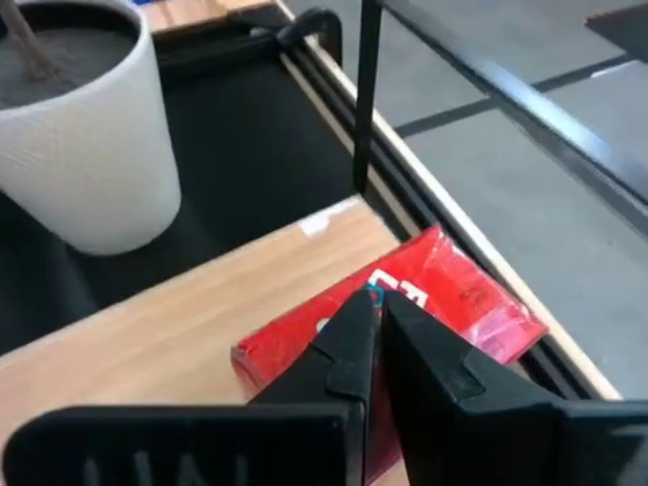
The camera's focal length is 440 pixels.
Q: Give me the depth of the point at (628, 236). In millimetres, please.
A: 1311
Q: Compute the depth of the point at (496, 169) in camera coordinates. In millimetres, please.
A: 1502
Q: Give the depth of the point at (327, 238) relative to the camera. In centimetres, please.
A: 27.4
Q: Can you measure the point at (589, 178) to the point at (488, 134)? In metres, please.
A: 0.384
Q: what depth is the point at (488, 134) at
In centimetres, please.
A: 161.5
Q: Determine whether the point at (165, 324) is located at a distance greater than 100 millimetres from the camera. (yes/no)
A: yes
